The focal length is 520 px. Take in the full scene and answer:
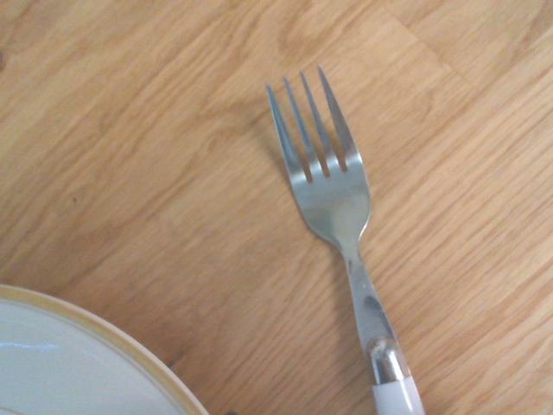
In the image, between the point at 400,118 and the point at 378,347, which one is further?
the point at 400,118

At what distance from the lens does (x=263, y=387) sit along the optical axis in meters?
0.187

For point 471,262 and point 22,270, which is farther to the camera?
point 22,270

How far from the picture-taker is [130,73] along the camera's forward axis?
0.219m

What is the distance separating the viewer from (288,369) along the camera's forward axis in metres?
0.187

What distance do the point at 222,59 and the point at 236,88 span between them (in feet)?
0.046

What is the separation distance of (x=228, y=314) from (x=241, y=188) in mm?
48

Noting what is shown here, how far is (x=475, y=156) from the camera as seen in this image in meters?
0.187

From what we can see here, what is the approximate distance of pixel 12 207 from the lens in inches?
8.62

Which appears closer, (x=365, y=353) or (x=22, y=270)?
(x=365, y=353)

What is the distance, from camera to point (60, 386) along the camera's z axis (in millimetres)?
183

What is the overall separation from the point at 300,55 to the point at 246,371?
0.121 meters

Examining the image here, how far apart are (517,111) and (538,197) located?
0.031 m

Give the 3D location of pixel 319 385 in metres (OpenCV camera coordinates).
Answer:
(0.015, 0.064, 0.184)

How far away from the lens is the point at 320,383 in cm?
18.4

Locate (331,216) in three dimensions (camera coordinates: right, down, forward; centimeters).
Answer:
(2.0, 0.5, 19.0)

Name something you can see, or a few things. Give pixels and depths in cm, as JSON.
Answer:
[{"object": "fork", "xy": [343, 210], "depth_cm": 19.0}]

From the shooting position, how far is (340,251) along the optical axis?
18.7 cm
